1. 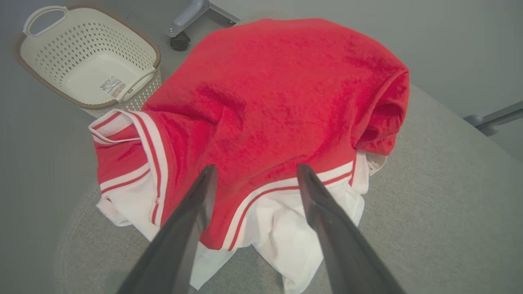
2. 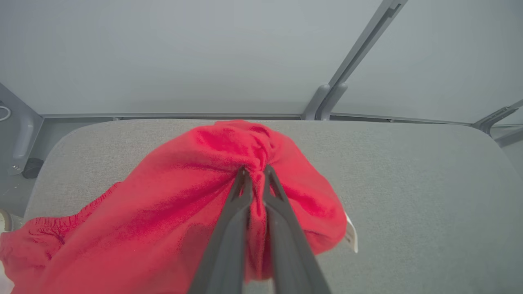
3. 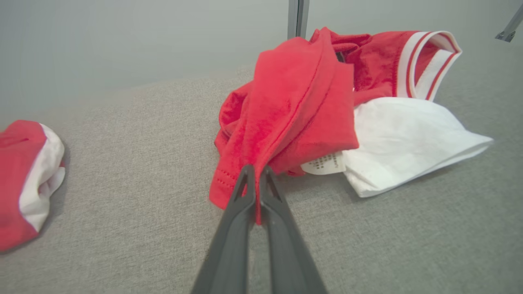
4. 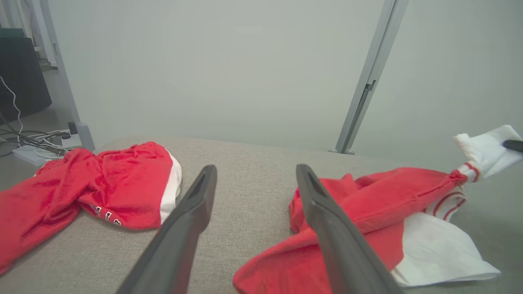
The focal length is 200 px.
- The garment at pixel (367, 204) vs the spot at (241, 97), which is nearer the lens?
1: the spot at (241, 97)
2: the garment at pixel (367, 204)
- 2
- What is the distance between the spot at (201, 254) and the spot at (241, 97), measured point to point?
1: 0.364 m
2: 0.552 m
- 2
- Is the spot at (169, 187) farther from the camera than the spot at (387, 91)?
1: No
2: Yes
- 1
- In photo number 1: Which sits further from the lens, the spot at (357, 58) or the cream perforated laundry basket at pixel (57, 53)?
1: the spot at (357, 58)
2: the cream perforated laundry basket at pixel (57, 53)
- 2
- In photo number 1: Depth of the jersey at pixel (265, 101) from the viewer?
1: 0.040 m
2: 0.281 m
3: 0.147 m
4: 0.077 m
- 3
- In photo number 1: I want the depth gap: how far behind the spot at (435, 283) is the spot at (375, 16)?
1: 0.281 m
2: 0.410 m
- 1
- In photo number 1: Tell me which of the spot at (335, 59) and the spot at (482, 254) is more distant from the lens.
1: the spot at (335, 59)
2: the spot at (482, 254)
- 2
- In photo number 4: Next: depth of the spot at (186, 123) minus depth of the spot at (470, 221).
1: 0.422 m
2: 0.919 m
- 1
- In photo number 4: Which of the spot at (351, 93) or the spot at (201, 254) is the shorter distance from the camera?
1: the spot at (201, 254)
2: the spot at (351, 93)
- 1
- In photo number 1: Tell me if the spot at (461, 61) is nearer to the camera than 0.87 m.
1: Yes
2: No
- 1
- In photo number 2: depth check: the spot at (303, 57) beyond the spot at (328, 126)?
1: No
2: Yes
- 2
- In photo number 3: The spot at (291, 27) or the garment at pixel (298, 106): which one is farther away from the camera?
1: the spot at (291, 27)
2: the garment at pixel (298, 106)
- 1
